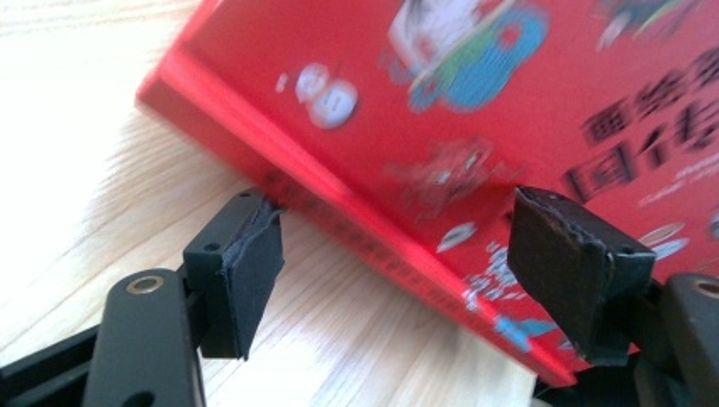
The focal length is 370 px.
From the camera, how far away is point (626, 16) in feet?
0.31

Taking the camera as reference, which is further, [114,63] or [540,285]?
[114,63]

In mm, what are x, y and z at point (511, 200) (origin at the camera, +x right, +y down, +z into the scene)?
(53, -1, 129)

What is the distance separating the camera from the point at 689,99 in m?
0.11

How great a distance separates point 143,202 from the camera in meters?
0.13

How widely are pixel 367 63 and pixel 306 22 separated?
19 mm

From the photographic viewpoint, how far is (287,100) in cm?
10.8

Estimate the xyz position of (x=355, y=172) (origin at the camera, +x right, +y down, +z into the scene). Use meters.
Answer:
(-0.001, -0.010, 0.121)

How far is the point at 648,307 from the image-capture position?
0.06 meters

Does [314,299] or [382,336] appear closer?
[314,299]

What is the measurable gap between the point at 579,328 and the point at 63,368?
9.4 centimetres

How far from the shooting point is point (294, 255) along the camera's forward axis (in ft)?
0.56

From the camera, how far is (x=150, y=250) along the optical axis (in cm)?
12.9

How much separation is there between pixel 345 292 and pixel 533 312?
0.293 feet

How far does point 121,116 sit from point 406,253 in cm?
11.7

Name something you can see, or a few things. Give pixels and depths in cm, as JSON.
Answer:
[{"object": "pale wooden table", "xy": [94, 170], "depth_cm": 12.4}]

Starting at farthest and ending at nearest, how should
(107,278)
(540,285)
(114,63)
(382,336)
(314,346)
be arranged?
1. (382,336)
2. (314,346)
3. (114,63)
4. (107,278)
5. (540,285)

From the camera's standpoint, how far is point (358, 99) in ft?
0.35
